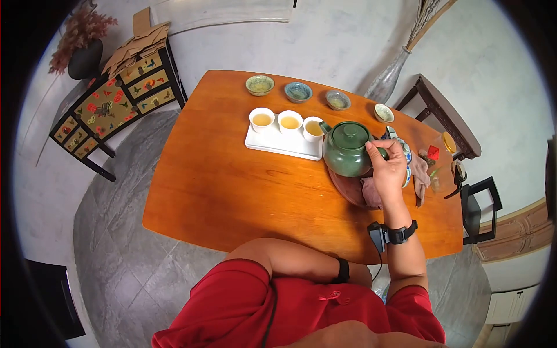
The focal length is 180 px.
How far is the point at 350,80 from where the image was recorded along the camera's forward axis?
1.274m

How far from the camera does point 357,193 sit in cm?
43.9

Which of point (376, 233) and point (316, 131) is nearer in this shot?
point (376, 233)

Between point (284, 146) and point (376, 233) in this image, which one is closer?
point (376, 233)

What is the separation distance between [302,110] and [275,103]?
0.285 feet

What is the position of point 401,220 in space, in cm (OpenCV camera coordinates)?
(22.3, 8.0, 29.2)

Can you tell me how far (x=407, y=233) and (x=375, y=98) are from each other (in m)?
1.255

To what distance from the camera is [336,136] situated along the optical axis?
1.172 ft

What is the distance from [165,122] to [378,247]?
1766 mm

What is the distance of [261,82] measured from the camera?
521 millimetres

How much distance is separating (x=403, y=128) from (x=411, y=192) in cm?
28.2

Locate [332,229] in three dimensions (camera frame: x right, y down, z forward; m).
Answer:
(0.114, 0.122, 0.423)

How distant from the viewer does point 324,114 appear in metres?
0.536

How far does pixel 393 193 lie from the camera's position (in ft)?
0.936

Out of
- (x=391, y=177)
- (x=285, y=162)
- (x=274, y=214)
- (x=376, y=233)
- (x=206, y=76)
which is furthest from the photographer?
(x=206, y=76)

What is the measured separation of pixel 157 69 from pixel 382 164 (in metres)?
1.013

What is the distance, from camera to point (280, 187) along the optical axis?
0.432 metres

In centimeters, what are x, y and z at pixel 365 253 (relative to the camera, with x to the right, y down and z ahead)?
(20.8, 19.7, 41.4)

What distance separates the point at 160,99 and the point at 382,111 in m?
1.085

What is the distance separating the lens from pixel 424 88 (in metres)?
0.817

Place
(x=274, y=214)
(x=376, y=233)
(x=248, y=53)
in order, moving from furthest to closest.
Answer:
1. (x=248, y=53)
2. (x=274, y=214)
3. (x=376, y=233)

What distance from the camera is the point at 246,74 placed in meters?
0.576

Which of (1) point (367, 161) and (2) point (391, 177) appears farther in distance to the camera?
(1) point (367, 161)
